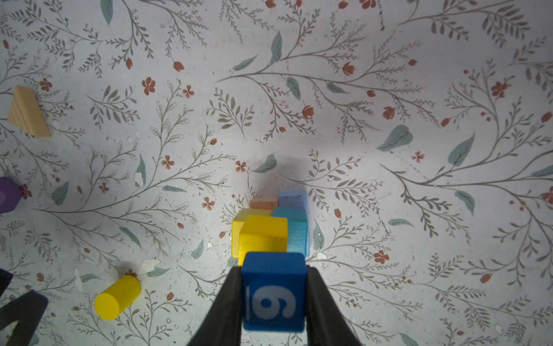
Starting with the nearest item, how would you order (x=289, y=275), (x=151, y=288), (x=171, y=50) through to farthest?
(x=289, y=275), (x=171, y=50), (x=151, y=288)

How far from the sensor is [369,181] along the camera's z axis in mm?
196

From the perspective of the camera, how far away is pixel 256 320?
0.08 metres

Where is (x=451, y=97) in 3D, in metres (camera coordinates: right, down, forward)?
(0.166, -0.063, 0.181)

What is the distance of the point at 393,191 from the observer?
195 millimetres

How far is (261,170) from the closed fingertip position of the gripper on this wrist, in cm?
12.3

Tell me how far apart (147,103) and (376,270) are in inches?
11.80

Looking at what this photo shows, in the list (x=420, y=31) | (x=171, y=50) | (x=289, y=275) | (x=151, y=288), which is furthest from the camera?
(x=151, y=288)

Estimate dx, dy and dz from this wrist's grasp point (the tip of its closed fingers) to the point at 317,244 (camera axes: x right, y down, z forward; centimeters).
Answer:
(4.8, 2.6, 11.3)

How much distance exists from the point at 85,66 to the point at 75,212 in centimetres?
16.2

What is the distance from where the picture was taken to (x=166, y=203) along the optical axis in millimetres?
221

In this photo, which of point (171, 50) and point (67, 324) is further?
point (67, 324)

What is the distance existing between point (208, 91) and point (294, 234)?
160mm

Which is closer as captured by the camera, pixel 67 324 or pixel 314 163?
pixel 314 163

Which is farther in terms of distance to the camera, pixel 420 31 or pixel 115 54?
pixel 115 54

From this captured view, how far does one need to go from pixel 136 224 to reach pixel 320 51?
0.890 feet

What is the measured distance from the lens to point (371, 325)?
210 millimetres

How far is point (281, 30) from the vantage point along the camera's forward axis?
191 millimetres

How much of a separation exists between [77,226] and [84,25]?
21.7cm

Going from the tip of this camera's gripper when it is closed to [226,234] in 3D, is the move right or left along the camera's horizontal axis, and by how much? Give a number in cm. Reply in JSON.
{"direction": "left", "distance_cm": 5.3}

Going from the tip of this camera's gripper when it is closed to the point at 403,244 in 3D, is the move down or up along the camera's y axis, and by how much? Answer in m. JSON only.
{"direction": "down", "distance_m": 0.022}

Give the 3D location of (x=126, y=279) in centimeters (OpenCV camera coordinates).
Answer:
(-17.5, 12.3, 22.8)

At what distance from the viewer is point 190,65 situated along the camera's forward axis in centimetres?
20.3

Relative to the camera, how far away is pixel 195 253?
223 millimetres

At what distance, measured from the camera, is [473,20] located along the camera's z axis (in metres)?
0.17

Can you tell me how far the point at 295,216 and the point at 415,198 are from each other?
0.429 feet

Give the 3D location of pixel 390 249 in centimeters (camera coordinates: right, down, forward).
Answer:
(12.0, 7.9, 20.0)
